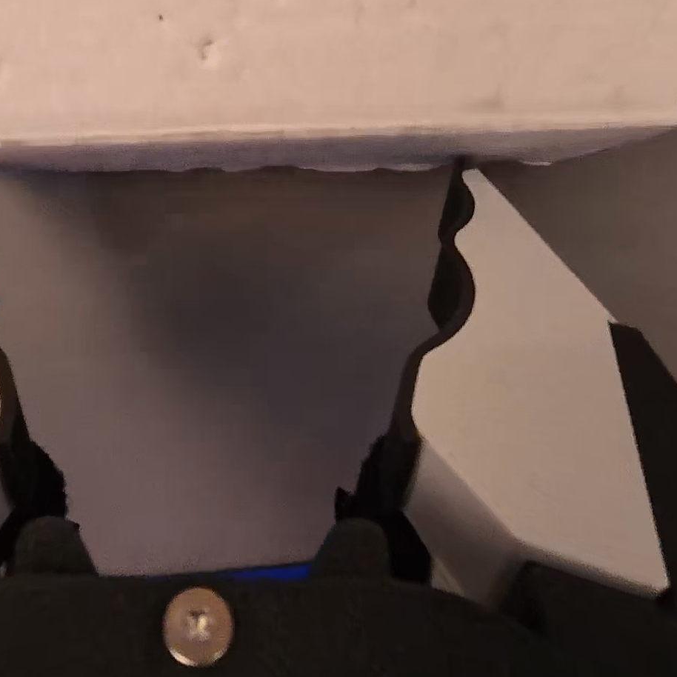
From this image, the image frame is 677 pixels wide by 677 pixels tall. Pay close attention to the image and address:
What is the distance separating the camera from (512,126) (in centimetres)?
9.9

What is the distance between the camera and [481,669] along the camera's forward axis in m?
0.058

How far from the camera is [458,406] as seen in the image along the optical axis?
3.19 inches

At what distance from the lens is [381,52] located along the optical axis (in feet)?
0.290

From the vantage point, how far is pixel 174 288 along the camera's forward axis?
6.72 inches

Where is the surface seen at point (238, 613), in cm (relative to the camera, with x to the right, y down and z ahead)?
(-1.0, 2.3, 5.7)

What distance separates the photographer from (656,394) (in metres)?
0.087

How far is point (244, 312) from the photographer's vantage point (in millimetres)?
179

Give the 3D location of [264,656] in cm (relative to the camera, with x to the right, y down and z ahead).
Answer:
(-0.7, 2.5, 5.5)

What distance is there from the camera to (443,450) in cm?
7.6

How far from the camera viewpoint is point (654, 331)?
0.199m
